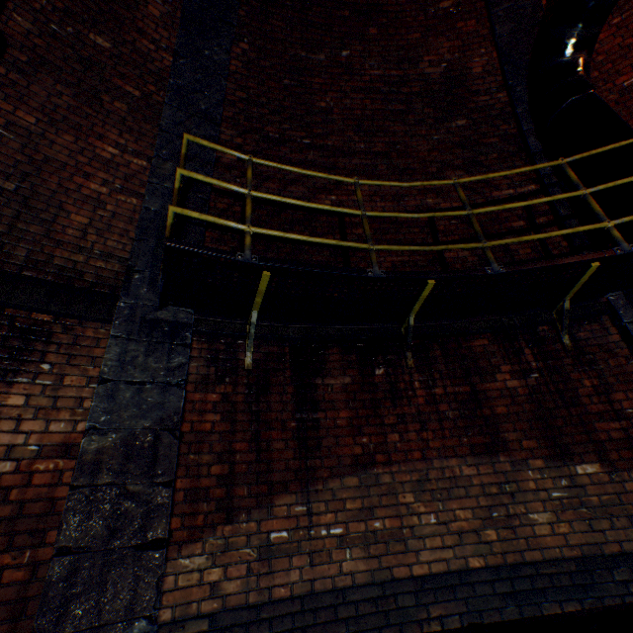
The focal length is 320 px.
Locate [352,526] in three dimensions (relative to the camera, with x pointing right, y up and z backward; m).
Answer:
(0.33, -1.90, -2.87)

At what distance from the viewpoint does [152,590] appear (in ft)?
6.99

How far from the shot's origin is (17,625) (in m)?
1.93

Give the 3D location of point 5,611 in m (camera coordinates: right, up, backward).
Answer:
(-1.90, -1.80, -1.93)

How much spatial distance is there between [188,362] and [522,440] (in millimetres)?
3505

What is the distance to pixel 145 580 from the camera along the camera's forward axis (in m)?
2.14

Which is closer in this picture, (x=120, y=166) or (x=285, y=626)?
(x=285, y=626)

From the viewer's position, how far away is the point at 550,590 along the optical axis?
9.02 ft

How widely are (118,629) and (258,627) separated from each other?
0.97 m

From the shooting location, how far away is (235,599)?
7.91 ft

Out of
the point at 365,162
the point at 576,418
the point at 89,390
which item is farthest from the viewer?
the point at 365,162

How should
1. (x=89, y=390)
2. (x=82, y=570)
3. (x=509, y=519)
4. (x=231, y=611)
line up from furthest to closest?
(x=509, y=519)
(x=89, y=390)
(x=231, y=611)
(x=82, y=570)

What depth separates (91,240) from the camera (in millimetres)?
3229

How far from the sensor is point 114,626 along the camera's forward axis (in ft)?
6.49

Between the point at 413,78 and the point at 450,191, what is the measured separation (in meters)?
1.99

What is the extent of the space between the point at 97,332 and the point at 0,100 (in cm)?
253

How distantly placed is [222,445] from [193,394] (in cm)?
55

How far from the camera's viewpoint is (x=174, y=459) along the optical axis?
100 inches

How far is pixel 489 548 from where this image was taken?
114 inches

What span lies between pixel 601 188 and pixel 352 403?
3.41 m

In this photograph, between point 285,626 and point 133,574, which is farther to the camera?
point 285,626

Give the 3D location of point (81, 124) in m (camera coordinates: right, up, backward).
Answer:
(-2.61, 2.14, -3.51)
